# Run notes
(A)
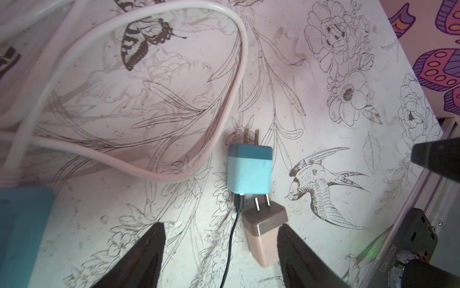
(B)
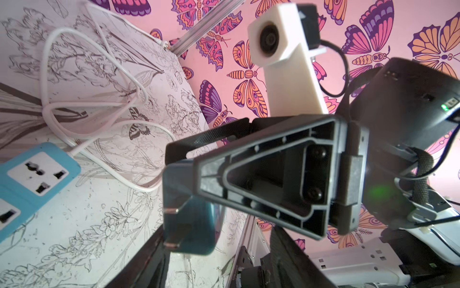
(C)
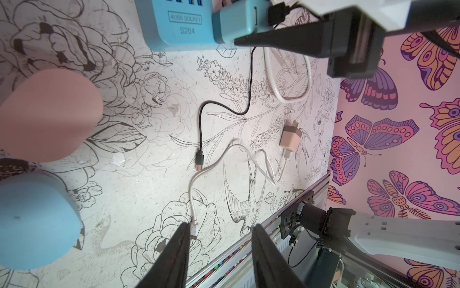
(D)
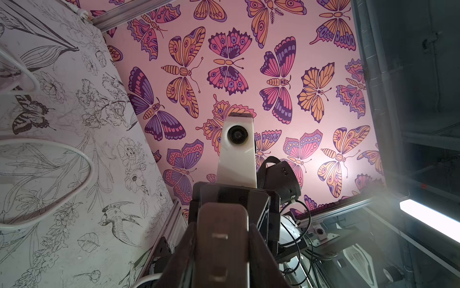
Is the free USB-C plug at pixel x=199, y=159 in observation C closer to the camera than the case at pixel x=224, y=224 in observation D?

No

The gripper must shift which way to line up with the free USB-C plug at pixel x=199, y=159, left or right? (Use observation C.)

left

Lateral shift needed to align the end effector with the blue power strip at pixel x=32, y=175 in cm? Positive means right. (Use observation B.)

-19.2

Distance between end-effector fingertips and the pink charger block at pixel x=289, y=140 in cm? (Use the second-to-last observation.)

28.3

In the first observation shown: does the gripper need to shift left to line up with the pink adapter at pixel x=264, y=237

No

